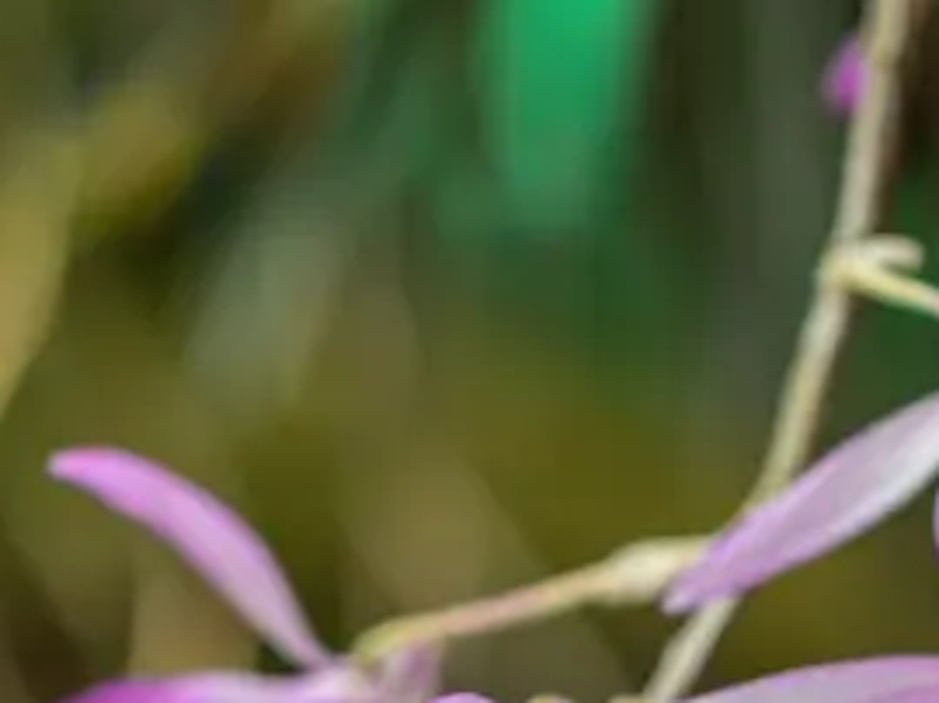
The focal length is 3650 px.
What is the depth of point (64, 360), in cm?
45.6
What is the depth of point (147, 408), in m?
0.456
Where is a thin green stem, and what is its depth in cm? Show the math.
Pixel: (540, 600)
Edge pixels: (356, 652), (707, 544)
Apparent size = sqrt((707 - 356)^2 + (652 - 544)^2) = 367 px
Real size: about 2.5 cm
Depth = focal length * real size / apparent size = 3650 * 2.5 / 367 = 24.9 cm
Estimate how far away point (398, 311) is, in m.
0.455
